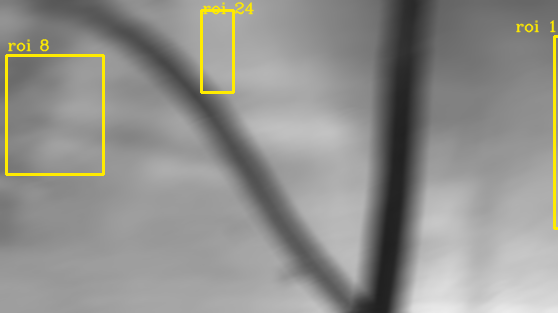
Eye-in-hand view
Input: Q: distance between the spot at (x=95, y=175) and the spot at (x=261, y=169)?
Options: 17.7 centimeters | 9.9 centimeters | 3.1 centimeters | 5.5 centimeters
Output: 5.5 centimeters
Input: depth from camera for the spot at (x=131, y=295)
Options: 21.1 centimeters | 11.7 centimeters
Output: 21.1 centimeters
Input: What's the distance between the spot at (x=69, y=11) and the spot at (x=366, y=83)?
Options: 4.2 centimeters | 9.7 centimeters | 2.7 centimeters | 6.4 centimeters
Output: 9.7 centimeters
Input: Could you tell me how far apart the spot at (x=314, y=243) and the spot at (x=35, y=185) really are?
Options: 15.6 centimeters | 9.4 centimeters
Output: 9.4 centimeters
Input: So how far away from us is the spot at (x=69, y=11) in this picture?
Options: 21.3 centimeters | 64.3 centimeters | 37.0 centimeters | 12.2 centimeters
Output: 21.3 centimeters
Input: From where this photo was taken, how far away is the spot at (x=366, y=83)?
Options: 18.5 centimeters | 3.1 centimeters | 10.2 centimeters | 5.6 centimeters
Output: 18.5 centimeters
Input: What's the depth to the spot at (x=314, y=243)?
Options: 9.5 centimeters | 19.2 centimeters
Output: 19.2 centimeters
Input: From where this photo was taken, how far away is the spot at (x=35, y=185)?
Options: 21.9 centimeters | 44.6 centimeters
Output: 21.9 centimeters
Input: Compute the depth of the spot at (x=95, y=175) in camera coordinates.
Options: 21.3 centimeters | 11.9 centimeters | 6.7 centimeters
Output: 21.3 centimeters
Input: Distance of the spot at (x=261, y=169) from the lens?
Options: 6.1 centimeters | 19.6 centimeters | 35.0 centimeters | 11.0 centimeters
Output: 19.6 centimeters
